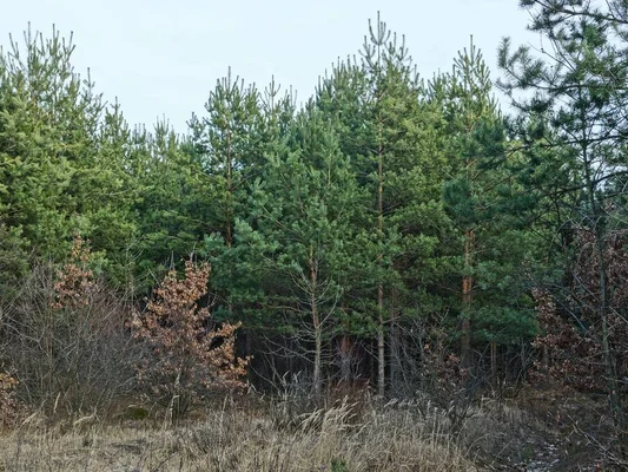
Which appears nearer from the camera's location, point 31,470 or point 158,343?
point 31,470

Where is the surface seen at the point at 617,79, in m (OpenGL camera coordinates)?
(3.49, 1.79, -9.58)

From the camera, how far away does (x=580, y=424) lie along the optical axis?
38.1 ft

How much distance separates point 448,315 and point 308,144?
7110 mm

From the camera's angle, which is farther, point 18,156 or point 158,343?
point 18,156

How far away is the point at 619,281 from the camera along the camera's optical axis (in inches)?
444

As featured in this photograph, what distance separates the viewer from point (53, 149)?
2618 centimetres

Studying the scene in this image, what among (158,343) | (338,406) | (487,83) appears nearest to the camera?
(338,406)

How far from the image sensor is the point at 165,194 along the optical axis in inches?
1132

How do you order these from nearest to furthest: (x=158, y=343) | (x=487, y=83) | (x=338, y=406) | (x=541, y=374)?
(x=338, y=406)
(x=541, y=374)
(x=158, y=343)
(x=487, y=83)

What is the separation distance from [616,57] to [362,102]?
1974 cm

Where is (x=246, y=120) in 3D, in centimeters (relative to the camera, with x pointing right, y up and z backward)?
(-234, 401, -2898)

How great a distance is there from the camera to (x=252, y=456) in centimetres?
770

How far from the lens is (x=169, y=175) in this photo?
97.3 ft

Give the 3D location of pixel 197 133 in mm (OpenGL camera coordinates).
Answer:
(-4085, 3570, -29083)

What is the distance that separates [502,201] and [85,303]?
759cm

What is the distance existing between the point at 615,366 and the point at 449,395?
2824 millimetres

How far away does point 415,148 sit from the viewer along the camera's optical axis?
26442 mm

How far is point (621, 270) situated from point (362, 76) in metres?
21.0

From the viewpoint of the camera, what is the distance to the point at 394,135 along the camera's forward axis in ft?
86.6

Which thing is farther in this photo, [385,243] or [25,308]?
[385,243]

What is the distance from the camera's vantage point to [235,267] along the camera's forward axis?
2455cm

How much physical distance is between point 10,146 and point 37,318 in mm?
10373
